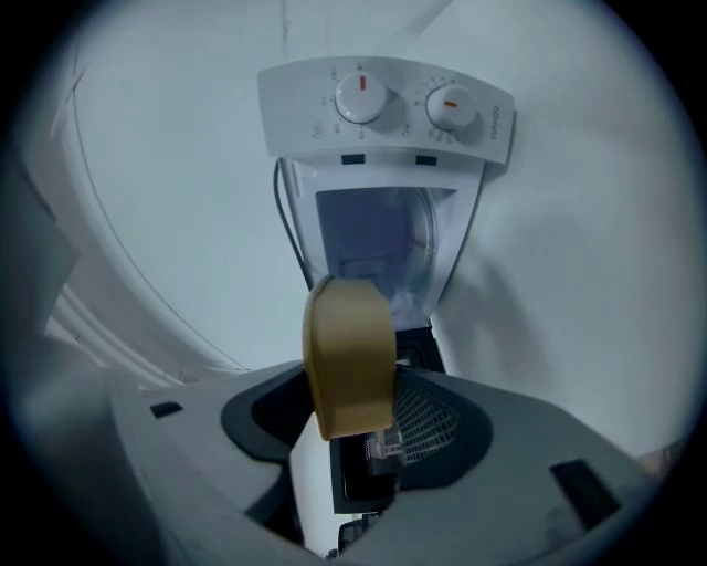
**Question:** Distance of the surface at (498, 210) from the lens? Report lengths in inches.
**Answer:** The distance between the lens and the surface at (498, 210) is 7.5 inches.

**Question:** depth of the food container located at (349, 354)
Report lengths in inches.
**Answer:** From where the picture was taken, the food container located at (349, 354) is about 3.3 inches away.

**Question:** Is the surface at (376, 427) more in the foreground than the surface at (503, 312)? (Y/N)
**Answer:** Y

**Question:** Which is further off, the surface at (236, 311) or the surface at (207, 231)?
**Answer:** Comparing how far the surface at (236, 311) and the surface at (207, 231) are from the camera, the farther is the surface at (236, 311).

**Question:** What's the distance between the surface at (309, 129) and the surface at (423, 390)? Report lengths in inches.
**Answer:** As the crow flies, the surface at (309, 129) to the surface at (423, 390) is 8.4 inches.

**Question:** What distance is the surface at (423, 390) from the camera at? Report lengths in inches.
**Answer:** The distance from the camera to the surface at (423, 390) is 2.4 inches.

**Question:** Say the depth of the surface at (309, 129). Report lengths in inches.
**Answer:** As far as I can tell, the surface at (309, 129) is 4.8 inches from the camera.

